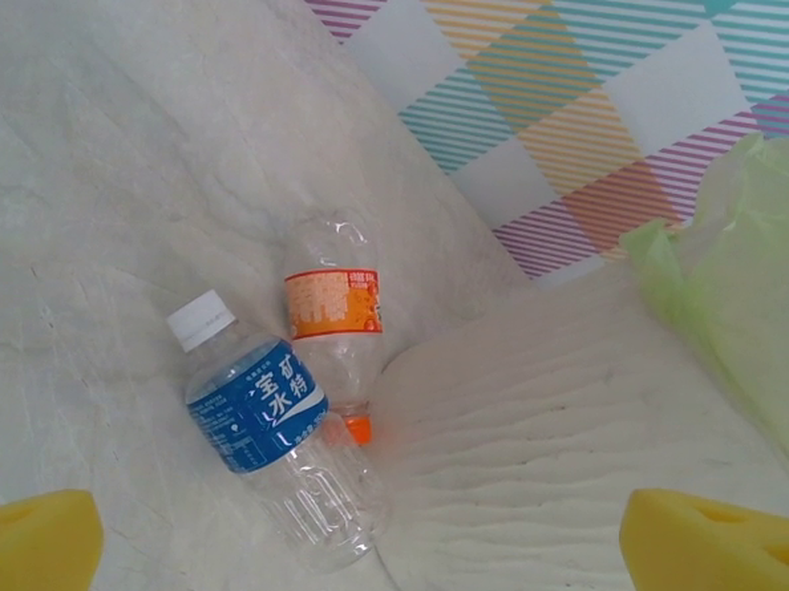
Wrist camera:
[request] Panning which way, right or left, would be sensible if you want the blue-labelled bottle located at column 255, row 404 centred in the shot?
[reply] Left.
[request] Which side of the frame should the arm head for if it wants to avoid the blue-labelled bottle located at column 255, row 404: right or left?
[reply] Right.
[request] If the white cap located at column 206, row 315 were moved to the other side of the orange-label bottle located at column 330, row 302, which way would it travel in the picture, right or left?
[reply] Right.
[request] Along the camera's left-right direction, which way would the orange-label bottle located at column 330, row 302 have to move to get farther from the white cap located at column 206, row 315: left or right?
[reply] Right.
